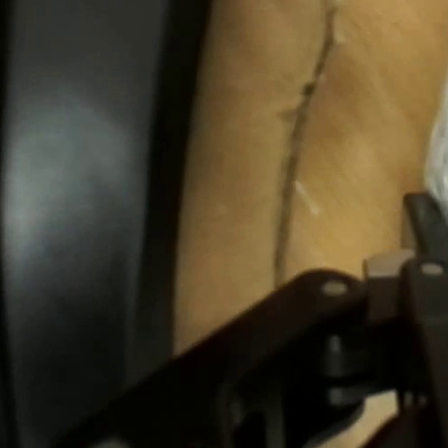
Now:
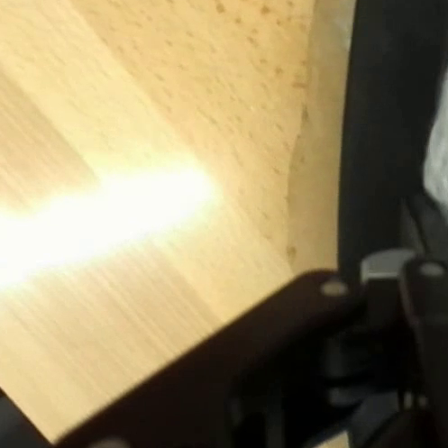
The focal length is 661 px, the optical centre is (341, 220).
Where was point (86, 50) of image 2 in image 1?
out of view
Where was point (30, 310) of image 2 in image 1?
out of view
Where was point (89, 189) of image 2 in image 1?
out of view
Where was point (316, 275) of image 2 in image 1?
on the gripper
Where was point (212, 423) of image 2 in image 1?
on the gripper
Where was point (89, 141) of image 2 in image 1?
out of view
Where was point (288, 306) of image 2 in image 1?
on the gripper
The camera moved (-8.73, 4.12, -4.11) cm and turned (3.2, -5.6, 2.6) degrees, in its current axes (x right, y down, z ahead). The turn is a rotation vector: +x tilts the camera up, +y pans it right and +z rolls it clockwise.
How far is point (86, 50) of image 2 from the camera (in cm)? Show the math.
In image 1: out of view, so can't triangulate
Estimated depth ≈ 25.9 cm
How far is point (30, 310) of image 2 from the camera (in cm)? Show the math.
In image 1: out of view, so can't triangulate
Estimated depth ≈ 30.9 cm
